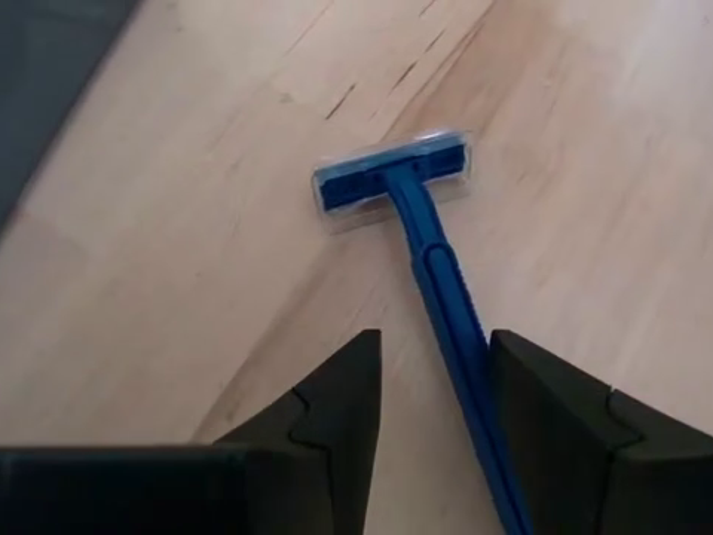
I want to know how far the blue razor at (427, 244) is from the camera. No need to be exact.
about 0.10 meters

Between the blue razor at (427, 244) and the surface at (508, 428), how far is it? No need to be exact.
about 0.04 meters

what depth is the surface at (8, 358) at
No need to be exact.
about 0.11 meters

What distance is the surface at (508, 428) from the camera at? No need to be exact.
about 0.09 meters

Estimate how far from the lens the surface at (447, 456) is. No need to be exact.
about 0.10 meters

